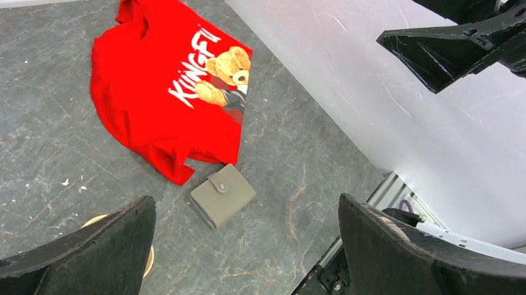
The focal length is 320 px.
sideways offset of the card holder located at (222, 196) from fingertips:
left: 0.043 m
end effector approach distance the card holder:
0.216 m
